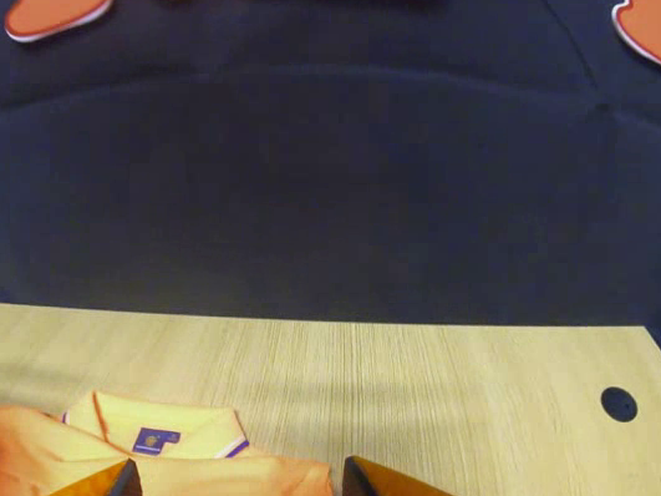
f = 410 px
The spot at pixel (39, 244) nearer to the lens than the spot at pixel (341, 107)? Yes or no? no
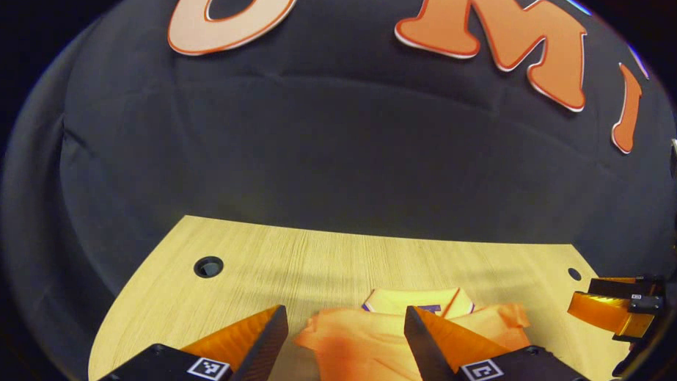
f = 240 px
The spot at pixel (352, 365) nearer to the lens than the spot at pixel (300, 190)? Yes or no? yes
